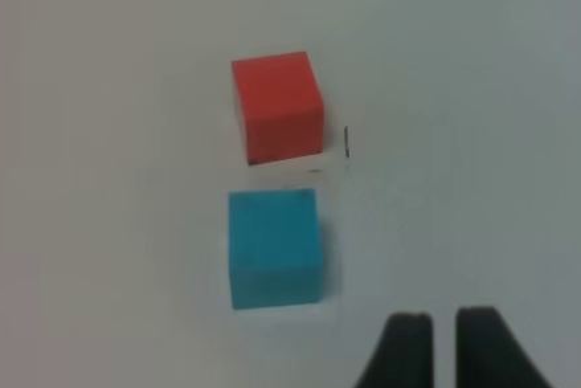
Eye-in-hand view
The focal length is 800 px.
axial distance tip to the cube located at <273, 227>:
0.22 meters
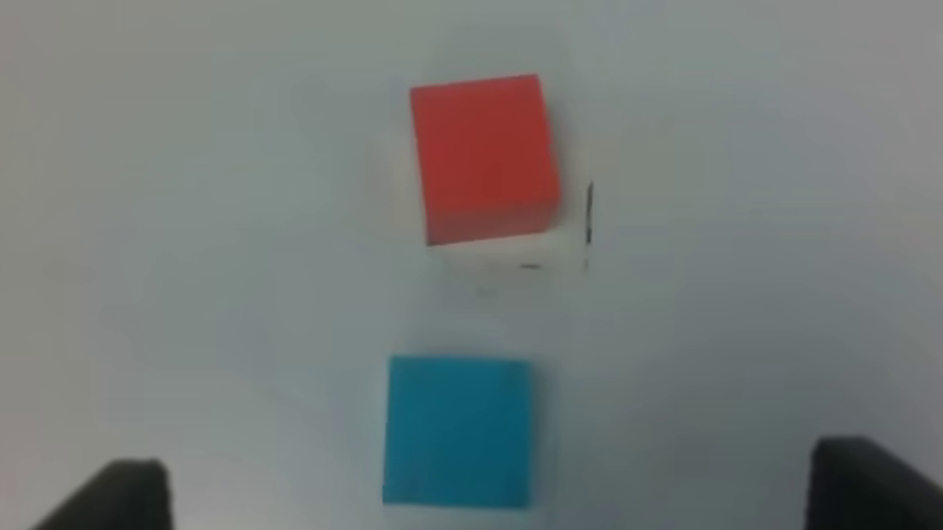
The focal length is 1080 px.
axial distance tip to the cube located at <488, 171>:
0.20 meters
